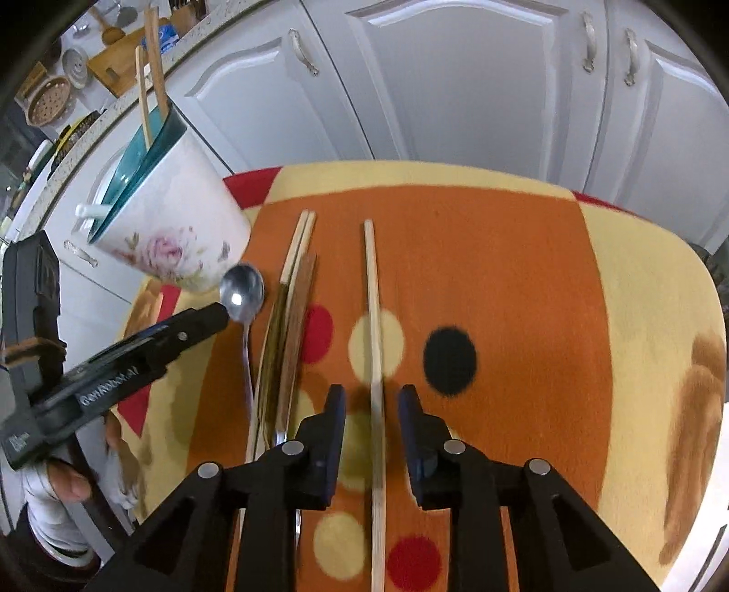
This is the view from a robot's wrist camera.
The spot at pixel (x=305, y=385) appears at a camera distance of 15.1 centimeters.
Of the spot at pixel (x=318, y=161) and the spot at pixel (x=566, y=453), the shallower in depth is the spot at pixel (x=566, y=453).
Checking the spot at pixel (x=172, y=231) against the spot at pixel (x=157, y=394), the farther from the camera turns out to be the spot at pixel (x=157, y=394).
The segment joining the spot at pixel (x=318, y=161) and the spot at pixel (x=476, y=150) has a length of 36.0 centimeters.
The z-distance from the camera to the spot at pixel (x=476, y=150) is 42.1 centimeters.
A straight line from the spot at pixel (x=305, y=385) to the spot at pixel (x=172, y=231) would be 13.8 centimeters long.
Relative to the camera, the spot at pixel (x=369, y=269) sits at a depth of 16.4 centimeters.
